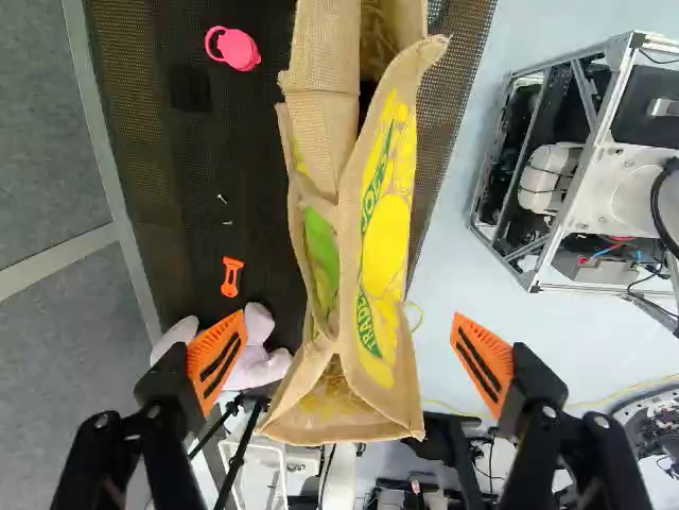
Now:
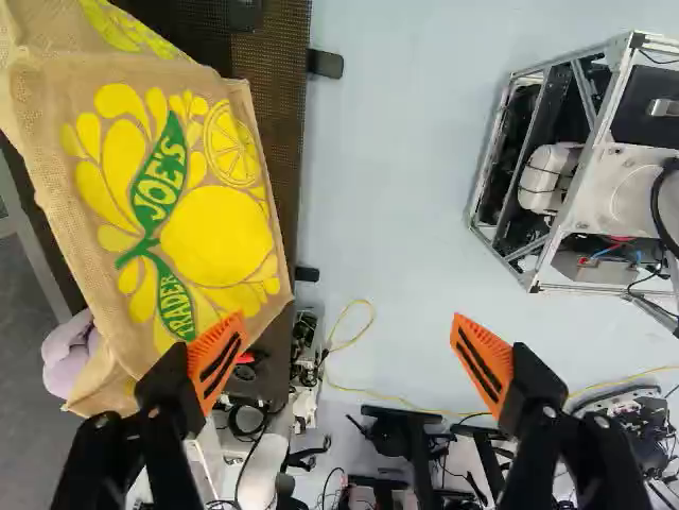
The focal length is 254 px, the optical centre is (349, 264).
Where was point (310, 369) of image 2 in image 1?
hidden
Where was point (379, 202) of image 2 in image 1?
[438, 205]
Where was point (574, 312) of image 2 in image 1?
[623, 314]
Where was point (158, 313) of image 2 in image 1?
[357, 327]
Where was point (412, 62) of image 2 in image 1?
[485, 65]
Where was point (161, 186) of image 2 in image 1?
[372, 196]
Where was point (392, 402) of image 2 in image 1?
[431, 405]
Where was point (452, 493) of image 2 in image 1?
[484, 495]
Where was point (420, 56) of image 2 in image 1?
[494, 60]
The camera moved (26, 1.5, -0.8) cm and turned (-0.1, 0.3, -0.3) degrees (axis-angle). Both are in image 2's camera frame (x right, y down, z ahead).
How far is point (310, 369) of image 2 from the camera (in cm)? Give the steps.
Same point in image 1: hidden, so can't triangulate
Depth by eye ≈ 107.4 cm
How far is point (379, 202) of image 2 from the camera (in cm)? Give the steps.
Same point in image 1: (438, 205)
Lens distortion: small
With the camera's turn undone = (438, 205) rotated by (0.1, -0.3, 0.3) degrees = (437, 205)
Shift in x = 437 − 379 = 58 px
Pixels from centre = 437 − 349 = 88 px
Depth = (focal length × move right − pixels from centre × move ahead) / shift = (254 × 26 − 88 × (-0.8)) / 58 = (6604 − (-70.4)) / 58 = 6674.4 / 58 = 115.1 cm
